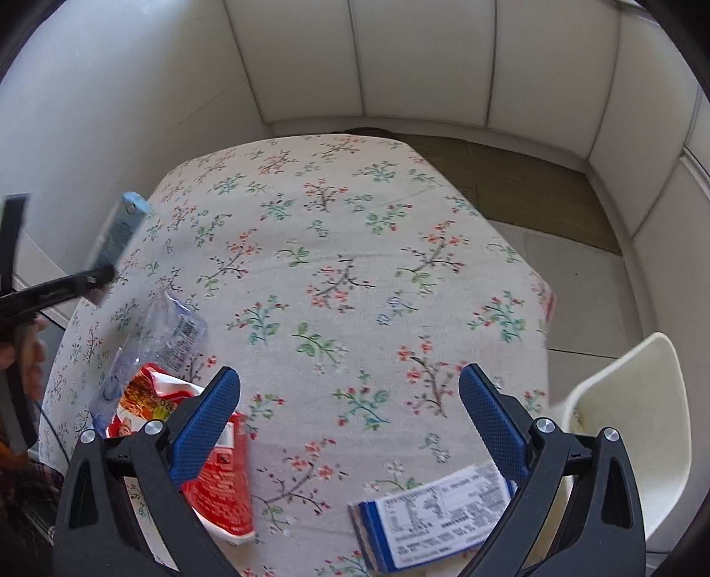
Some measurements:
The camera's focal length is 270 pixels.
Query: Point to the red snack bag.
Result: 222,497
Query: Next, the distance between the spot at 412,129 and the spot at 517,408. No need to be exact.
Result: Roughly 0.94 meters in a straight line.
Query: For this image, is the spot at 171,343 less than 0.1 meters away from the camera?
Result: no
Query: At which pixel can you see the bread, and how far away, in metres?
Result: I don't see the bread anywhere in the frame.
